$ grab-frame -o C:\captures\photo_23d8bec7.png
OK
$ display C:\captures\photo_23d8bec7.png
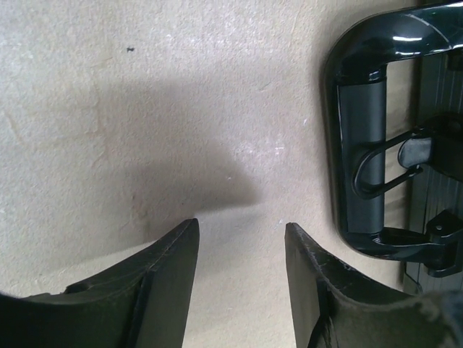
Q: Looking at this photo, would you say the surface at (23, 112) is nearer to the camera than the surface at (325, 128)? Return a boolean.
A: true
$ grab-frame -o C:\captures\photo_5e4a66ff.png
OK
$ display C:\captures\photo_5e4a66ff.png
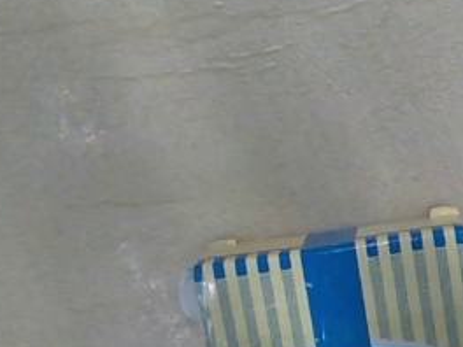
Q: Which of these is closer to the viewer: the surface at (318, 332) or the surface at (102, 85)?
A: the surface at (318, 332)
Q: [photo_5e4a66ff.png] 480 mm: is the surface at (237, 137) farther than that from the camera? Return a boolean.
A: false
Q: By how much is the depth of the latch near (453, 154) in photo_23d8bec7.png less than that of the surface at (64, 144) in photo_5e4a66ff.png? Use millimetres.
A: 71 mm
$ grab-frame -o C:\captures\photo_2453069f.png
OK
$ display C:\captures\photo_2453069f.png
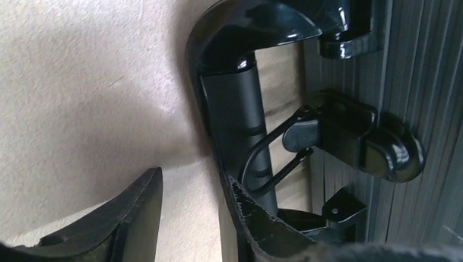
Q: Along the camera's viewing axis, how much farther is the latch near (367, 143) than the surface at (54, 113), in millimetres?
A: roughly 20 mm
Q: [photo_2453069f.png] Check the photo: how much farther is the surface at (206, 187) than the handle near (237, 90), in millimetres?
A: roughly 45 mm
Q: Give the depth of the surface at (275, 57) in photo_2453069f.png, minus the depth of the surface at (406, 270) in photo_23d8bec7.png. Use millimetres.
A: -67 mm
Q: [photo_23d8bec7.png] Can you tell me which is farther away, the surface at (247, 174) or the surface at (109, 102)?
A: the surface at (247, 174)
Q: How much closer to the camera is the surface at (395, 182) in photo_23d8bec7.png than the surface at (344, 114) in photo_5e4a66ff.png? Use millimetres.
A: 38 mm
